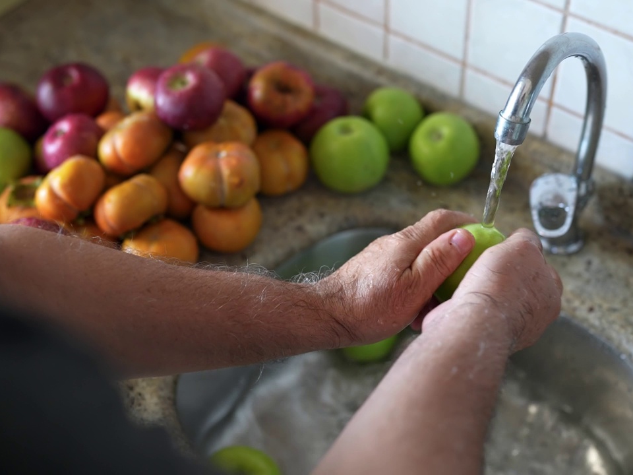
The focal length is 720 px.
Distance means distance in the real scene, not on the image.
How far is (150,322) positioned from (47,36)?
964 mm

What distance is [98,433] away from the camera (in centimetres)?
47

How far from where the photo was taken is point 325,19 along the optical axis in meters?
1.30

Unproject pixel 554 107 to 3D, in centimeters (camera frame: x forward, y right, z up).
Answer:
(104, 35, 19)

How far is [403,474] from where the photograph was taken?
21.1 inches

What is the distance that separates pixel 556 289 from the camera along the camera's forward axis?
30.0 inches

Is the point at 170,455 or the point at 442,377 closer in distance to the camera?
the point at 170,455

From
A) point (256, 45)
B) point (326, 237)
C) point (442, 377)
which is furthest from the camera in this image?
point (256, 45)

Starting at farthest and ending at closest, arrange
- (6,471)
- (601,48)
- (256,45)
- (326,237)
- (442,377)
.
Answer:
1. (256,45)
2. (326,237)
3. (601,48)
4. (442,377)
5. (6,471)

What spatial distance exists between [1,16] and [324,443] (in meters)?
1.13

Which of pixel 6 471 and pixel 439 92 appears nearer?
pixel 6 471

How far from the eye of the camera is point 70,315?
2.46 feet

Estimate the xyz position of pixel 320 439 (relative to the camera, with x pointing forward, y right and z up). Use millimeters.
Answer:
(1069, 7, -301)

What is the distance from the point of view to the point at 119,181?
3.52ft

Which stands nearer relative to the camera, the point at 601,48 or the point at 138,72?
the point at 601,48

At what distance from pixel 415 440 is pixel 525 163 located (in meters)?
0.65

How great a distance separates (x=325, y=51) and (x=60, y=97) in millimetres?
460

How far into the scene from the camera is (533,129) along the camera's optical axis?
110 centimetres

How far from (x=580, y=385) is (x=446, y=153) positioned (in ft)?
1.30

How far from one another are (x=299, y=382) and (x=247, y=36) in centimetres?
68

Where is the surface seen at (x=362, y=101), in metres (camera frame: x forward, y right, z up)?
(1.28, 0.08, 0.24)

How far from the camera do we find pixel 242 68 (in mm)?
1173

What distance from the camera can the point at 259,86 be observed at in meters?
1.14
